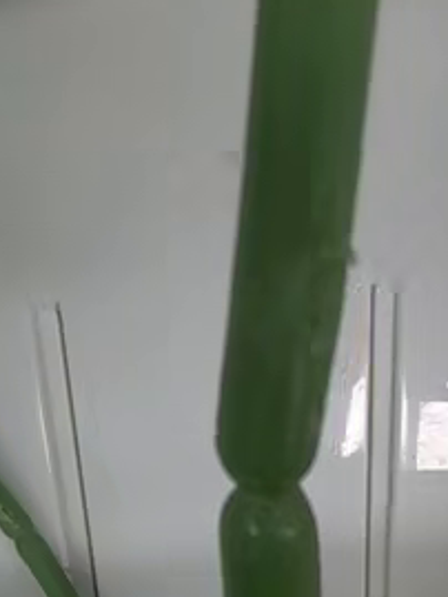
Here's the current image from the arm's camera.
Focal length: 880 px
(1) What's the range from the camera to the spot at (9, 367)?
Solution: about 15.5 cm
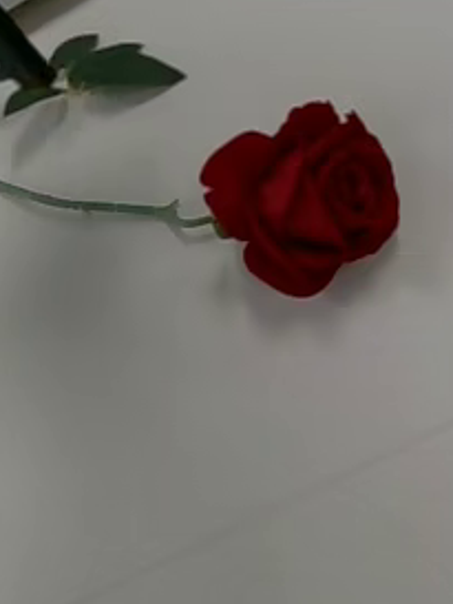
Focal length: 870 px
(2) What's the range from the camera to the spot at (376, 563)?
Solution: about 35.4 cm
